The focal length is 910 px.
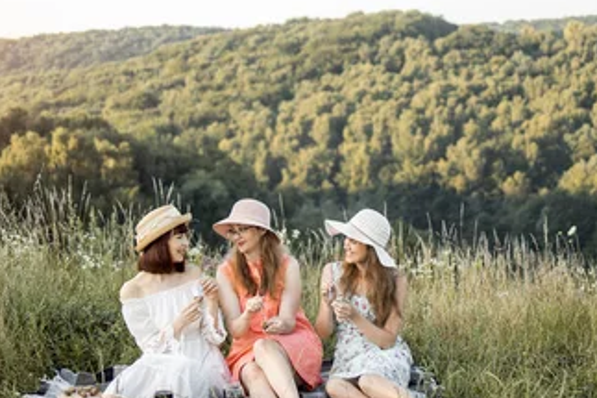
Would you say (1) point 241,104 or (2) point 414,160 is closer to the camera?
(2) point 414,160

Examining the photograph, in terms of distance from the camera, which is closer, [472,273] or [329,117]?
[472,273]

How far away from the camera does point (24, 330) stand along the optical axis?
4986 mm

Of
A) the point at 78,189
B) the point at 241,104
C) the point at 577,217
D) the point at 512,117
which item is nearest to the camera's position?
the point at 78,189

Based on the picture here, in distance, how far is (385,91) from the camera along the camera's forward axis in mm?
41202

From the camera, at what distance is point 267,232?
15.5 feet

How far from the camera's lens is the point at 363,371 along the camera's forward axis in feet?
14.0

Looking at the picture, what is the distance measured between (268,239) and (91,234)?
2747mm

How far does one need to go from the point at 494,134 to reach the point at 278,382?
31.0 m

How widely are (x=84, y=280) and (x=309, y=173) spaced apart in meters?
30.8

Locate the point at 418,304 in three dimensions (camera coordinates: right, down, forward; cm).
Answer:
(77, 68, 589)

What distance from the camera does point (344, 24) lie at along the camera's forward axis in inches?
2028

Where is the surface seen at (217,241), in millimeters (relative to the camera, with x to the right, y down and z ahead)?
(-2001, 1040, 22533)

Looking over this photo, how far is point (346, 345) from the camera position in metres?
4.51

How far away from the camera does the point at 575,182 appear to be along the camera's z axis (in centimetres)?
2905

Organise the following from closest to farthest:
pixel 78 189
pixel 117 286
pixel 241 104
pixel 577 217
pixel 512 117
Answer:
pixel 117 286 → pixel 78 189 → pixel 577 217 → pixel 512 117 → pixel 241 104

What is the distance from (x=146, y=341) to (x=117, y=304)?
1.23 metres

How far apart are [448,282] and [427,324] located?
1257 millimetres

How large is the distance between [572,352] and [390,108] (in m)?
33.9

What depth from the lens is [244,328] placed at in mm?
4499

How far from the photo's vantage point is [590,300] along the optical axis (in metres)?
5.80

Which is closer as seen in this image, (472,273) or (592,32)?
(472,273)

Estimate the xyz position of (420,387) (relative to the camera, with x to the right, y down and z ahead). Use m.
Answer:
(0.62, 0.95, 4.63)
